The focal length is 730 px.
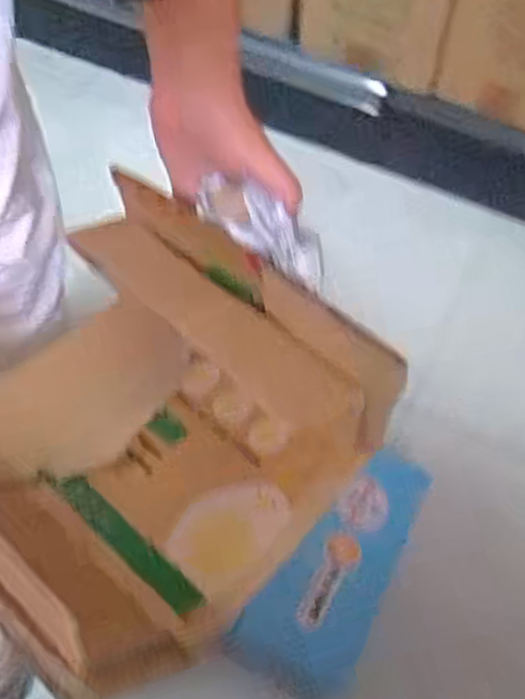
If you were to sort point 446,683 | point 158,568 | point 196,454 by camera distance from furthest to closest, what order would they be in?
point 446,683
point 196,454
point 158,568

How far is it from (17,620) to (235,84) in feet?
1.065

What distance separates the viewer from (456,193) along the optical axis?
1127 mm

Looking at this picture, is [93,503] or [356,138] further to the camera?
[356,138]

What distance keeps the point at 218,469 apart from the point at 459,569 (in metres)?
0.698

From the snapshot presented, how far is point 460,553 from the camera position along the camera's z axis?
3.474 ft

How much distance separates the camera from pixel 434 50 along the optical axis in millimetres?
1036

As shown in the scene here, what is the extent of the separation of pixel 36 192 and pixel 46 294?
79 millimetres

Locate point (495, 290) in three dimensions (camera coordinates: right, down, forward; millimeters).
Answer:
(356, -89, 1087)

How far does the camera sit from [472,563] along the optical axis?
1.052m

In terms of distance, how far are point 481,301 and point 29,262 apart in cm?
72.1

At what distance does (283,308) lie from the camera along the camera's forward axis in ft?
1.532

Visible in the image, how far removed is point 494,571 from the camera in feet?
3.374

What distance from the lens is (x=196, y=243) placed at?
50.3 cm

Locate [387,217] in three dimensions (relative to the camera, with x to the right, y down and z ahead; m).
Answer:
(0.195, -0.202, 1.116)

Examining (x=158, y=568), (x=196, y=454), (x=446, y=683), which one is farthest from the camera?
(x=446, y=683)

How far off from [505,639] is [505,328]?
0.444 metres

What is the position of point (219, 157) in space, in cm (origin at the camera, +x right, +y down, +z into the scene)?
(-2.5, -12.1, 46.7)

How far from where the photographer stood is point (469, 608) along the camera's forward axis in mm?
1040

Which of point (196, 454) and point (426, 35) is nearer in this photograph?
point (196, 454)

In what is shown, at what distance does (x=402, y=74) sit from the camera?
3.486 feet

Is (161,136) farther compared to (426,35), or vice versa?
(426,35)

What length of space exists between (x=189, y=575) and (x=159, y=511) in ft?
0.156
